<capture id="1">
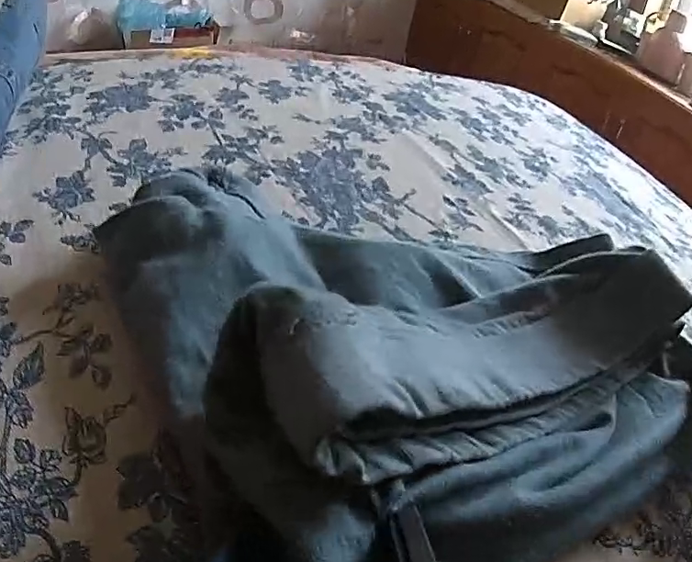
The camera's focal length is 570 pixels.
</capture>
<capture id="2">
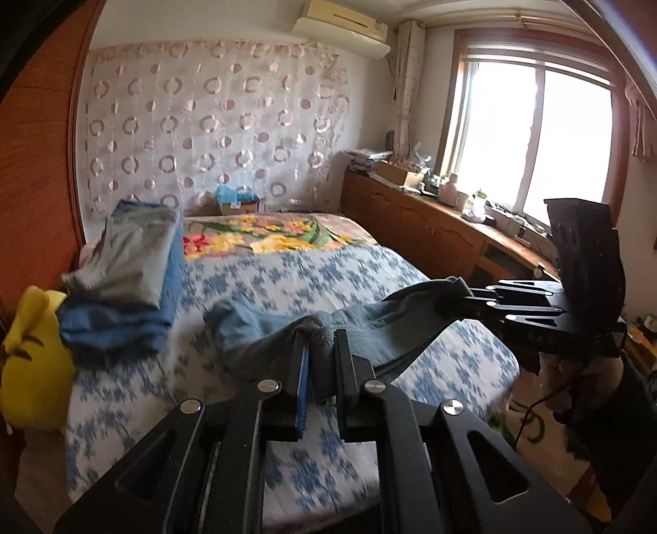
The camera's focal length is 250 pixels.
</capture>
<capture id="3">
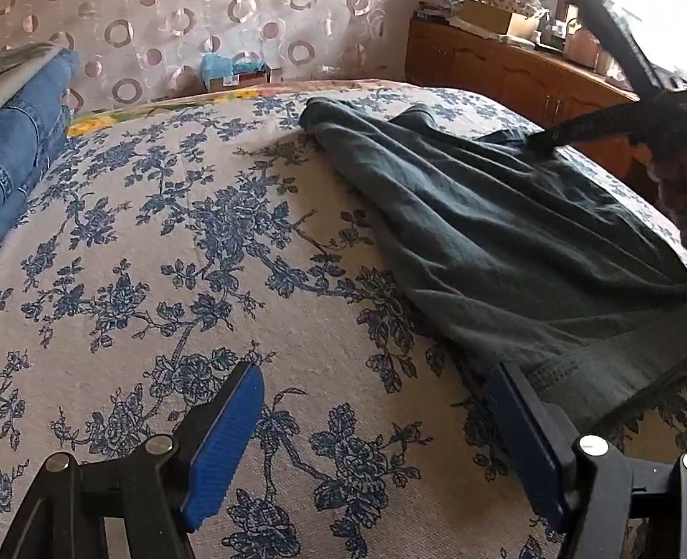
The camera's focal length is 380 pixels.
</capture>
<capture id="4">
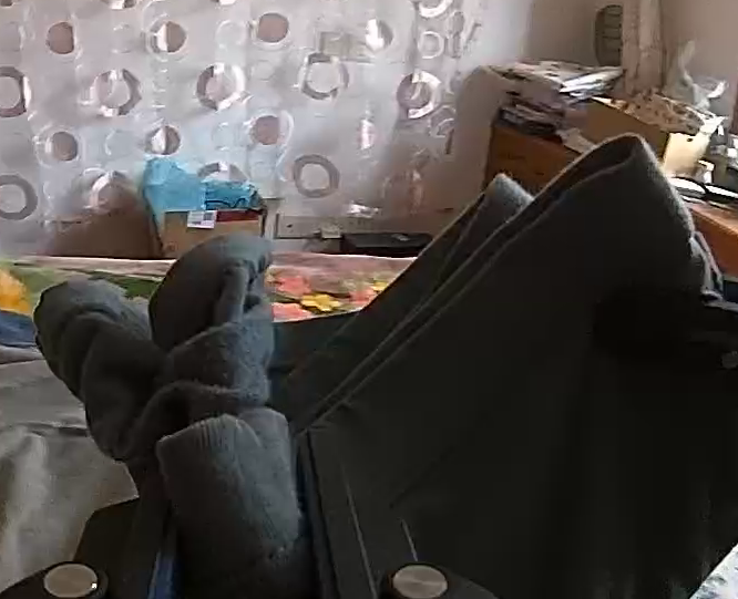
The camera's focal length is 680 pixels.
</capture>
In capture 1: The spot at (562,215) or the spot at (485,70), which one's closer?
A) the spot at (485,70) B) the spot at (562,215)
B
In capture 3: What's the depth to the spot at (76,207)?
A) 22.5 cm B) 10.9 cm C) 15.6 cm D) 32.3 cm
A
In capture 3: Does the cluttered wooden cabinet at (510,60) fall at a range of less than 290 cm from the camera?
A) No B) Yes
B
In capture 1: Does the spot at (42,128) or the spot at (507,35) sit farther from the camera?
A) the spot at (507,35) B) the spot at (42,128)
A
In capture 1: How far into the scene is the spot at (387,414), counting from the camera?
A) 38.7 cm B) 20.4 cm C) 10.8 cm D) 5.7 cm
C
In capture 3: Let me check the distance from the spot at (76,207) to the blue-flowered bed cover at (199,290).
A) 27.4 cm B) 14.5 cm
B
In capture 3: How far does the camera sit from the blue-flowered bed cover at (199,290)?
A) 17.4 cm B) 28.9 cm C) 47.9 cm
A
